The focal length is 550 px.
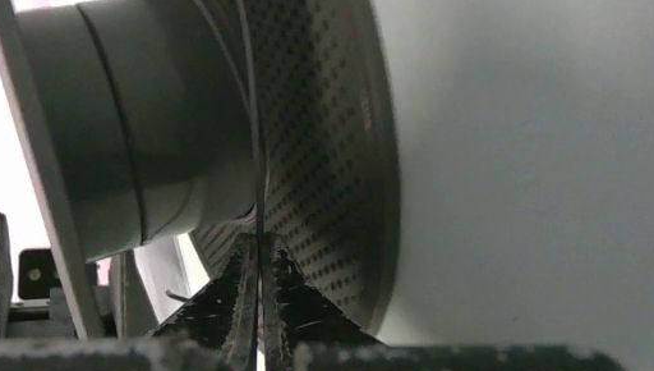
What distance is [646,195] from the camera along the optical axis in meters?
0.076

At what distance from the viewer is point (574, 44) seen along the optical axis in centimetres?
7.8

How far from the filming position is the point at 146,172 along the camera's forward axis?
15.8cm

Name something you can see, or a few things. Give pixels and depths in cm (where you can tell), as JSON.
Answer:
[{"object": "thin dark wire", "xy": [252, 105]}, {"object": "hub", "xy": [139, 105], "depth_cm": 15.7}]

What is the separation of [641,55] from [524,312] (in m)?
0.048

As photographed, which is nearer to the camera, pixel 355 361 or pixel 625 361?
pixel 355 361

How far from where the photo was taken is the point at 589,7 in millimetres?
75

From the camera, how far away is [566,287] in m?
0.090

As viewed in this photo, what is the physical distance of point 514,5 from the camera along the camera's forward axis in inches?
3.32

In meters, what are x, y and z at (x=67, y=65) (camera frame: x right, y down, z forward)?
(-0.075, -0.034, 0.150)

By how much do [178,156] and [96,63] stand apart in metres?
0.036

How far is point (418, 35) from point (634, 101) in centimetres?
4.1

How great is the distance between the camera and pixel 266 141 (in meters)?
0.171

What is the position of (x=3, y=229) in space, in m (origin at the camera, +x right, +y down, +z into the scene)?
(-0.166, 0.023, 0.264)

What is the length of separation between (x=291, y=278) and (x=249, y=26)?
0.278ft

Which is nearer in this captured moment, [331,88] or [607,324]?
[607,324]

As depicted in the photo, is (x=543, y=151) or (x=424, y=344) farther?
(x=424, y=344)

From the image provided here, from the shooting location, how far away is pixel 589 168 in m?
0.082
